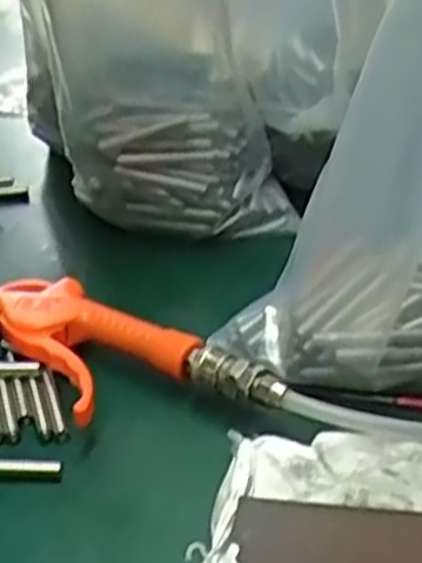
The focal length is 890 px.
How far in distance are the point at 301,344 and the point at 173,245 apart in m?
0.176

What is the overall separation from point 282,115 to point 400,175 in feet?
0.564

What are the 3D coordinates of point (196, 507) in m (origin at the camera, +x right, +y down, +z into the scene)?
(-0.006, 0.099, 0.384)

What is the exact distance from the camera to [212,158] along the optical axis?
55.7 centimetres

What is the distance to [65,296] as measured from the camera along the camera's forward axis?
0.500 metres

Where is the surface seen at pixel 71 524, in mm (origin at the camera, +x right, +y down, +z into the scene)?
(-62, 107, 379)

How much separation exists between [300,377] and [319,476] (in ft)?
0.218

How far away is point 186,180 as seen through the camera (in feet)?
1.835

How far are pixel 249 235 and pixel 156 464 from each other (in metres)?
0.220

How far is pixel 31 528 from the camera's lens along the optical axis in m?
0.377

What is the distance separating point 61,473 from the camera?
16.12 inches

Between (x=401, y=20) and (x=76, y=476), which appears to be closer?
(x=401, y=20)

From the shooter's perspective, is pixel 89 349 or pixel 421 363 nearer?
pixel 421 363

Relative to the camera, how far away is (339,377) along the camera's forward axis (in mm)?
441

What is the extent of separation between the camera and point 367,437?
1.339 ft

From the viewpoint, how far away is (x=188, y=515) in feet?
1.243

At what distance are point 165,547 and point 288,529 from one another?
0.219ft

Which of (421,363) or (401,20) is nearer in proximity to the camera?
(401,20)

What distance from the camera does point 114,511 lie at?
386 mm

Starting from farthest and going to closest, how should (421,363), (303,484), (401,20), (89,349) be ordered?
(89,349) → (421,363) → (303,484) → (401,20)

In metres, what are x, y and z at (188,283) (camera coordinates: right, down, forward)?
(-0.015, 0.002, 0.574)

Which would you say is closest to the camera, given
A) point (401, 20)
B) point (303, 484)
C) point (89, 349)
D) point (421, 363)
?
point (401, 20)
